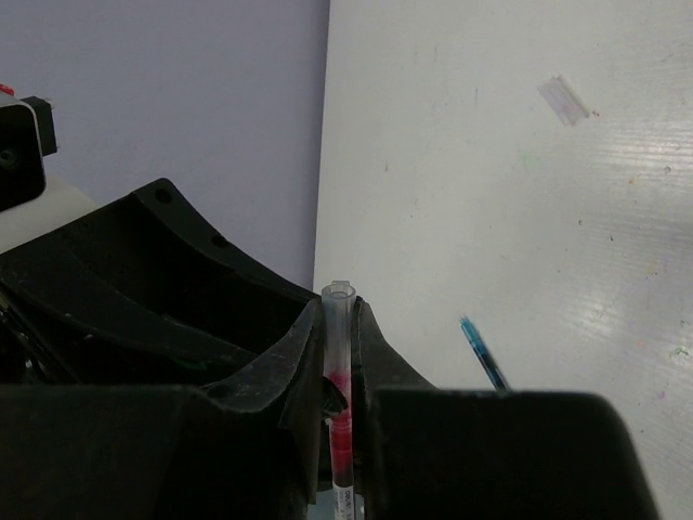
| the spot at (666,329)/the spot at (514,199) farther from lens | the spot at (514,199) |
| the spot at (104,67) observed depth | 58.6cm |
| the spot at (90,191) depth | 60.9cm |
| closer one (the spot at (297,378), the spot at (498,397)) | the spot at (498,397) |
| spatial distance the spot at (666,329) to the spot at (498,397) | 28.9cm |
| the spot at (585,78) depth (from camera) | 29.9cm |
